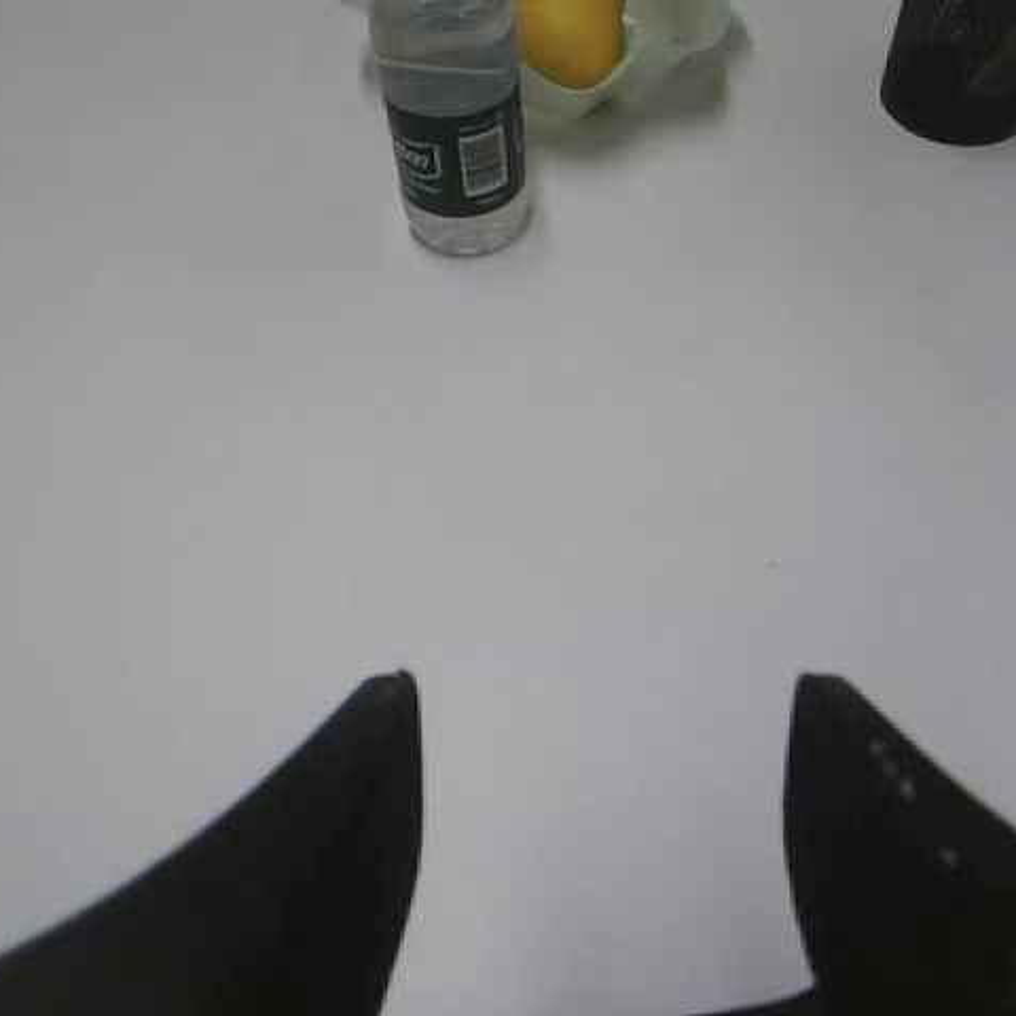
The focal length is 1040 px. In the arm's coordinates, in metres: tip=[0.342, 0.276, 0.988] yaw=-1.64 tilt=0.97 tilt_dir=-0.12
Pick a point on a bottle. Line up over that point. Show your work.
Bottle: pixel (447, 62)
Spot straight below the gripper: below the image
Offset right in the image ≈ -0.049 m
Offset up in the image ≈ 0.310 m
Image right, in the arm's axes = (cos(yaw), sin(yaw)) = (cos(-1.64), sin(-1.64)) = (-0.069, -0.998)
Image up, in the arm's axes = (-sin(yaw), cos(yaw)) = (0.998, -0.069)
Move = offset right × image right + offset up × image up = -0.049 × (-0.069, -0.998) + 0.310 × (0.998, -0.069) = (0.313, 0.028) m
New position = tip + move = (0.342, 0.276) + (0.313, 0.028) = (0.655, 0.304) m
Distance to move = √(0.313² + 0.028²) = 0.314 m
Lined up before the move (within 0.02 m)? 0.314 ≥ 0.02, so no
